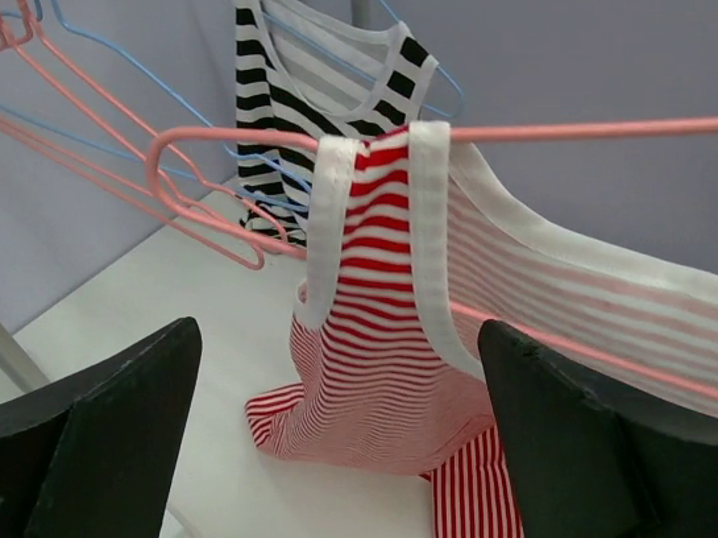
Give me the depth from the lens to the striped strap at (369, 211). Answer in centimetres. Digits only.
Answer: 16.1
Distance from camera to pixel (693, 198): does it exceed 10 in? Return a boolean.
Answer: True
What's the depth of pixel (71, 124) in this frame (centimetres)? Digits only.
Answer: 63.9
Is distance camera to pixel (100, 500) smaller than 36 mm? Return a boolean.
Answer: False
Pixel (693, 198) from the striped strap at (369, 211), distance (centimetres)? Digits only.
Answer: 62.2
